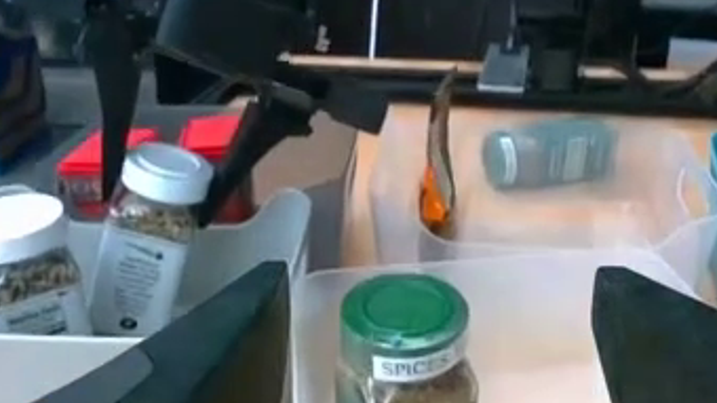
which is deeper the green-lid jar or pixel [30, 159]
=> pixel [30, 159]
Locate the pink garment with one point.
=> not in the image
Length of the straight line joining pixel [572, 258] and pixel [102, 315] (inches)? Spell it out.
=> ten inches
